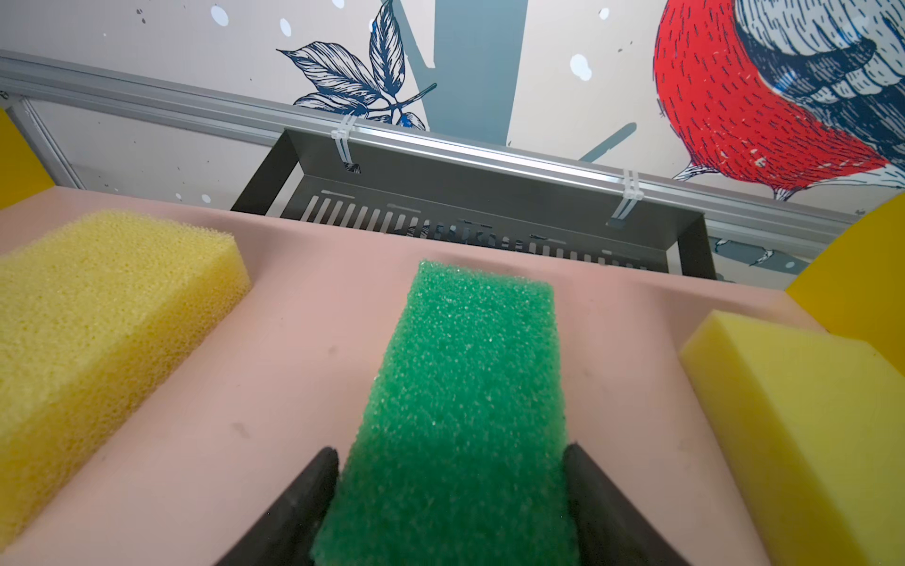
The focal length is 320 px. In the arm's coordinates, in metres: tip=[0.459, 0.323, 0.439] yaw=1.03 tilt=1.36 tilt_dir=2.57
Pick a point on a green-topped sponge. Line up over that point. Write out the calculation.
Green-topped sponge: pixel (450, 490)
Spot straight below the gripper: (448, 460)
Gap right in the picture ≈ 0.000 m
Gap up in the picture ≈ -0.008 m
Picture right, in the arm's axes = (cos(yaw), sin(yaw)) = (cos(1.03), sin(1.03)) = (0.515, 0.857)
Picture up, in the arm's axes = (-sin(yaw), cos(yaw)) = (-0.857, 0.515)
Move = gap right * picture right + gap up * picture up = 0.000 * (0.515, 0.857) + (-0.008) * (-0.857, 0.515) = (0.007, -0.004) m
Target = tip + move = (0.459, 0.323) + (0.007, -0.004) = (0.466, 0.319) m
Distance to move = sqrt(0.007^2 + (-0.004)^2) = 0.008 m
Lined up before moving (within 0.02 m)? 0.008 < 0.02, so yes
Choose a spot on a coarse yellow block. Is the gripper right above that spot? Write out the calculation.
Coarse yellow block: pixel (799, 394)
Spot straight below the gripper: (448, 460)
Gap right in the picture ≈ 0.128 m
Gap up in the picture ≈ 0.023 m
Picture right, in the arm's axes = (cos(yaw), sin(yaw)) = (cos(1.03), sin(1.03)) = (0.515, 0.857)
Picture up, in the arm's axes = (-sin(yaw), cos(yaw)) = (-0.857, 0.515)
Move = gap right * picture right + gap up * picture up = 0.128 * (0.515, 0.857) + 0.023 * (-0.857, 0.515) = (0.046, 0.122) m
Target = tip + move = (0.459, 0.323) + (0.046, 0.122) = (0.505, 0.445) m
Distance to move = sqrt(0.046^2 + 0.122^2) = 0.130 m
Lined up (within 0.02 m)? 0.130 >= 0.02, so no
